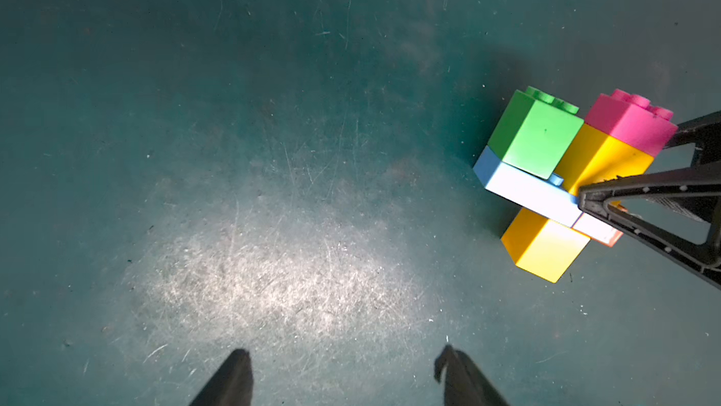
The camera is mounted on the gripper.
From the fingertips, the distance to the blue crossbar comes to 16.8 centimetres.
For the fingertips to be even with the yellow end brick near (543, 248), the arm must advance 12.3 centimetres.
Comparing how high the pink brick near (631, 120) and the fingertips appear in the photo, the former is higher.
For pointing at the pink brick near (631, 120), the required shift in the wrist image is up.
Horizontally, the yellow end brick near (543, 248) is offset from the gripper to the right.
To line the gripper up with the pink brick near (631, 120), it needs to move 16.3 centimetres to the right.
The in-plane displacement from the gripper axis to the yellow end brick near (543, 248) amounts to 13.1 centimetres to the right and 5.4 centimetres down.
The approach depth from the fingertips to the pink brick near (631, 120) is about 12.8 centimetres.
